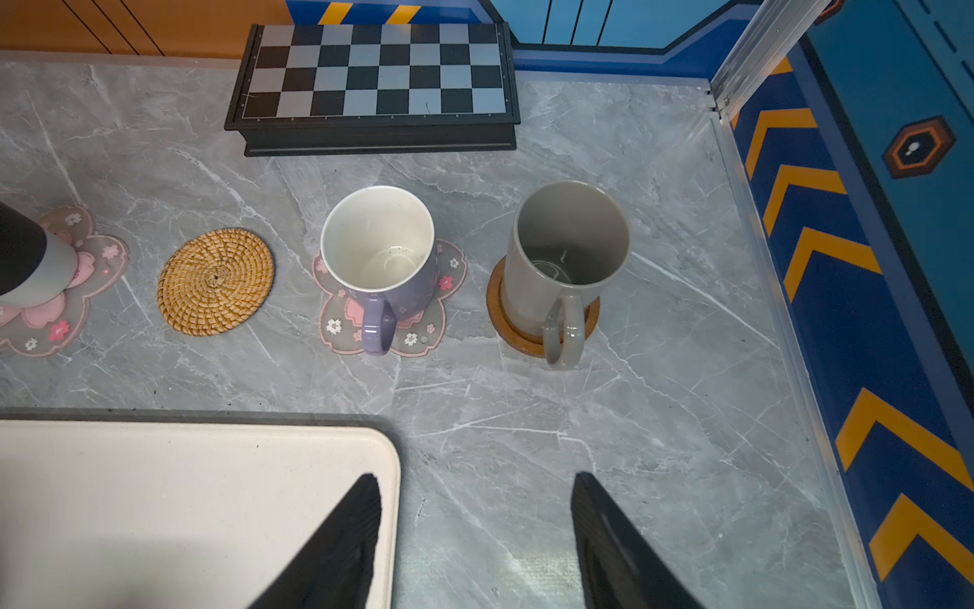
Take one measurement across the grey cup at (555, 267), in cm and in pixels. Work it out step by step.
True size ≈ 12.4 cm
Opposite edges: (525, 332), (594, 187)
Size in pixels = √((594 - 525)² + (332 - 187)²) = 161 px
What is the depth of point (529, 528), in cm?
27.4
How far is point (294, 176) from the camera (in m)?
0.387
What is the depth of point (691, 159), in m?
0.410
